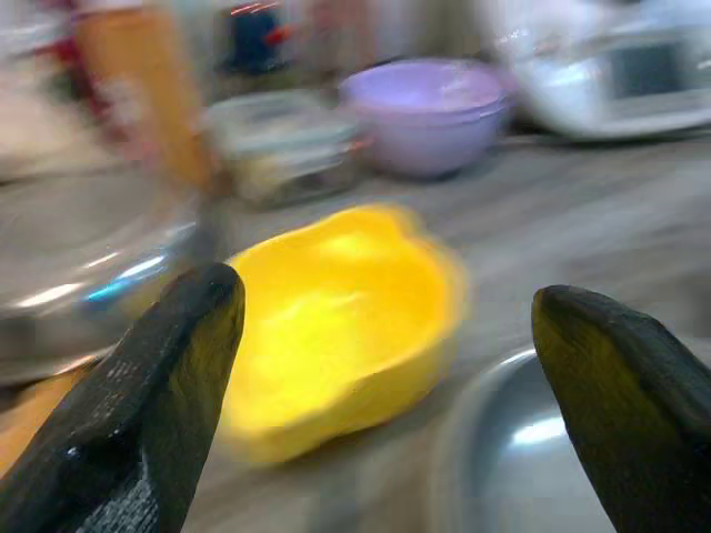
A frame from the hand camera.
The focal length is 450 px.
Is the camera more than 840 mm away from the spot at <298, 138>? no
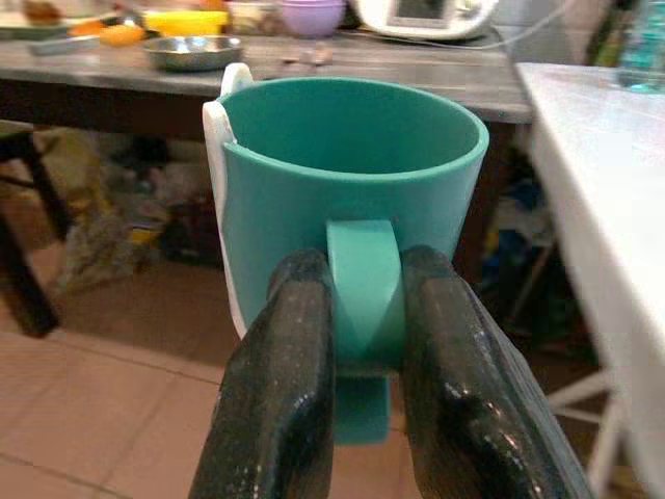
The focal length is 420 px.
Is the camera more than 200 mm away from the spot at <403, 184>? no
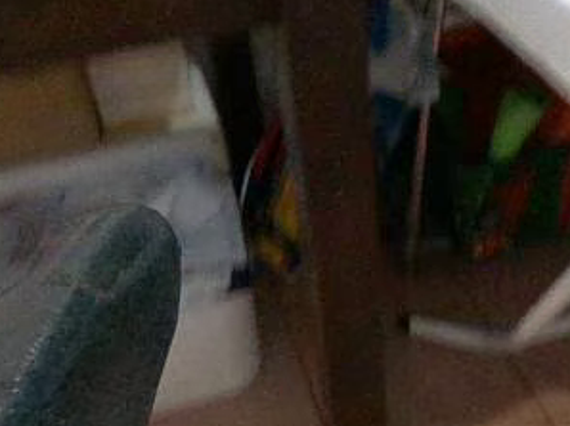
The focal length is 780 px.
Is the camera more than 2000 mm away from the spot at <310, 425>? no
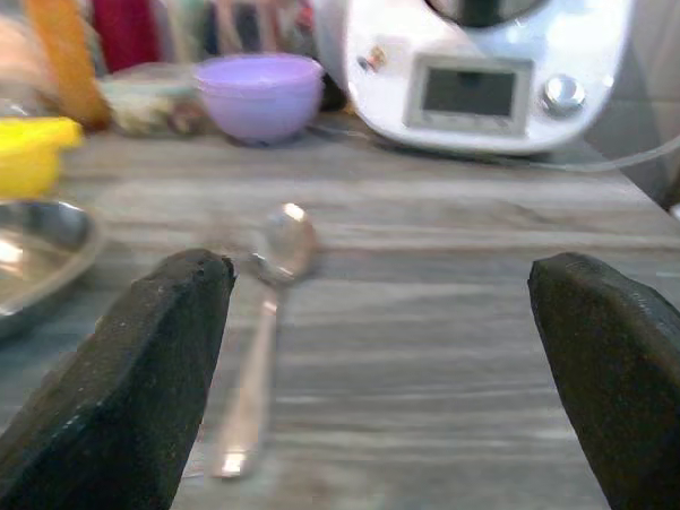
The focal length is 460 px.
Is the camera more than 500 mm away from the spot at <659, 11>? yes
